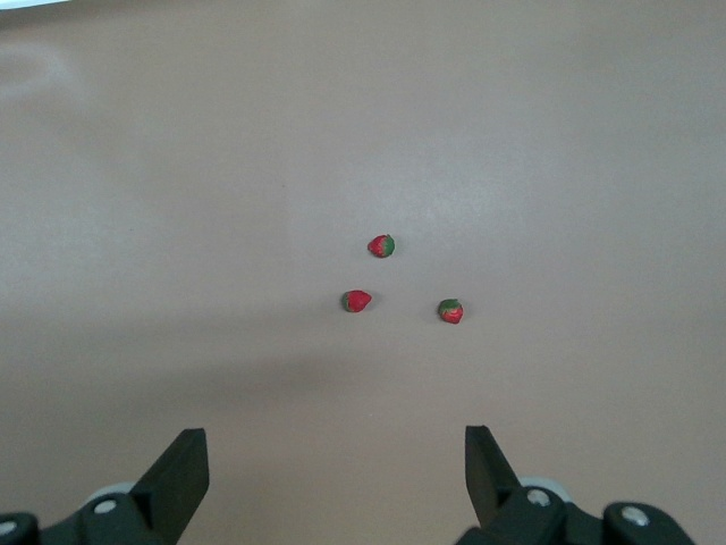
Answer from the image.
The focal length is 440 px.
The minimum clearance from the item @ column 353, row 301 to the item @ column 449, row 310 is 0.10 meters.
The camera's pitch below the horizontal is 86°.
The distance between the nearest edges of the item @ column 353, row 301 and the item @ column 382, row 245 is 0.05 meters.
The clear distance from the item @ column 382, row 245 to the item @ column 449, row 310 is 0.10 meters.
